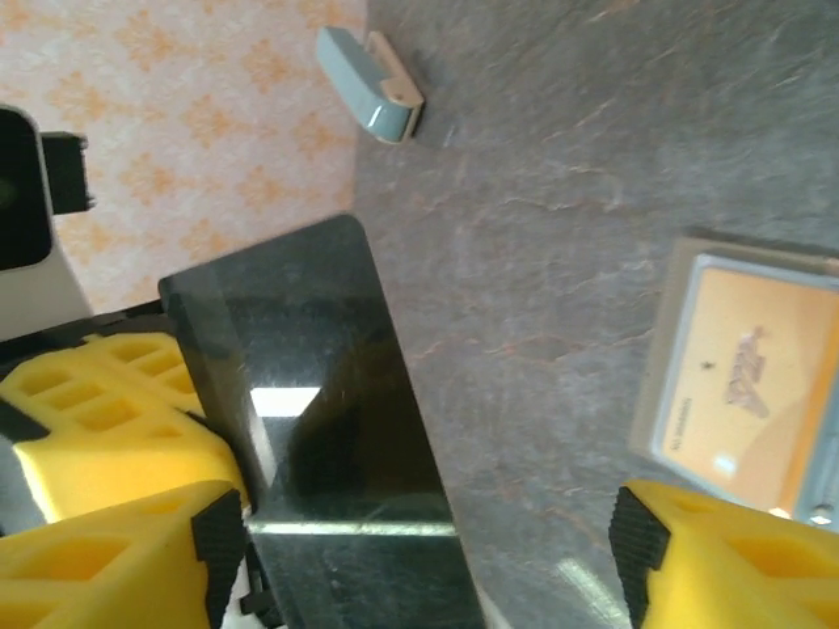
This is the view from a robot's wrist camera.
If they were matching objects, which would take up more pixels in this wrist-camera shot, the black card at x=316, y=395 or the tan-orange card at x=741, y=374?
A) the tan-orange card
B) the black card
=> B) the black card
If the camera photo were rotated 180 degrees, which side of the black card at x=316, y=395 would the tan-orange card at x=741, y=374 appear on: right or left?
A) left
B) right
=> A) left
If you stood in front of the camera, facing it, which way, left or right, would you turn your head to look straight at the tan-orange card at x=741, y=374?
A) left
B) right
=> A) left
